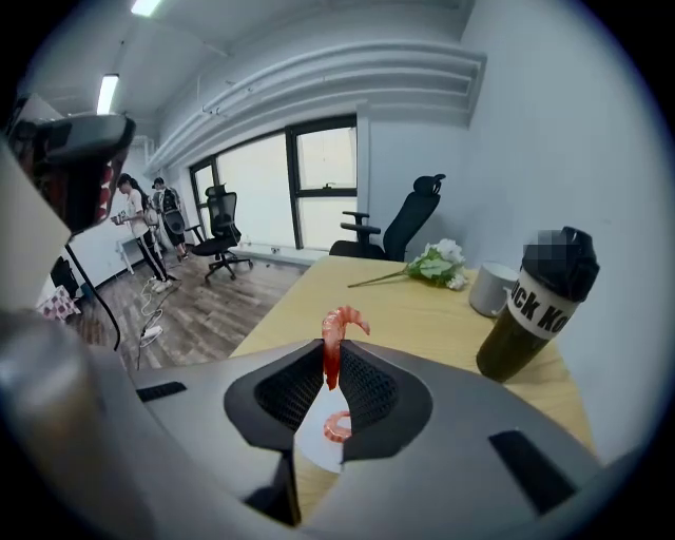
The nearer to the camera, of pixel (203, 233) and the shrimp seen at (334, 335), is the shrimp seen at (334, 335).
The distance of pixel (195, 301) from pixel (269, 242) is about 4.8 feet.
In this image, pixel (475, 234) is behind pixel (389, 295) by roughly 2.3 feet.
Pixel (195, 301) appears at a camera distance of 5.0 feet.
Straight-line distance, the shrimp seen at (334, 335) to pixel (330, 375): 0.1 feet.
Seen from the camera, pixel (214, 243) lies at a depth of 6.0 feet.
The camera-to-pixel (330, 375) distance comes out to 0.3 feet.
